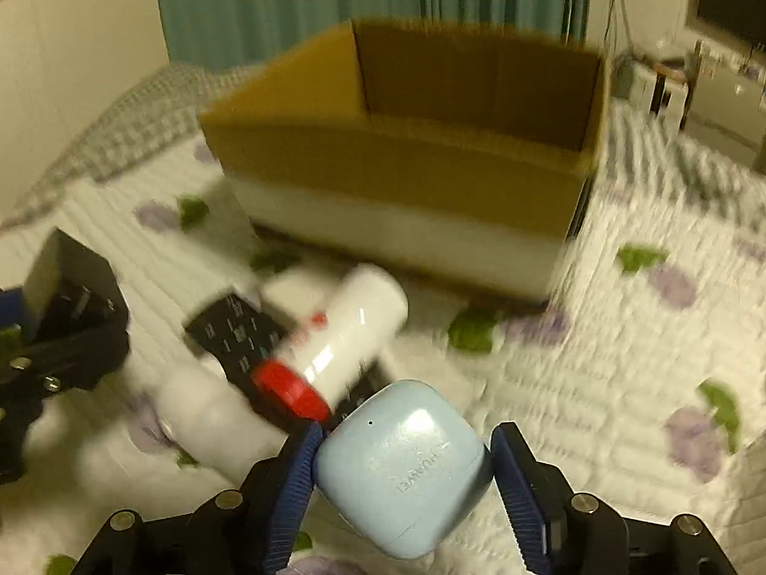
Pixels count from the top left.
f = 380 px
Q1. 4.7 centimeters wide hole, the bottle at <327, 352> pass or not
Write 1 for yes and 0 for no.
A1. 1

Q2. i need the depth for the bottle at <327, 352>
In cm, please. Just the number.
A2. 16.1

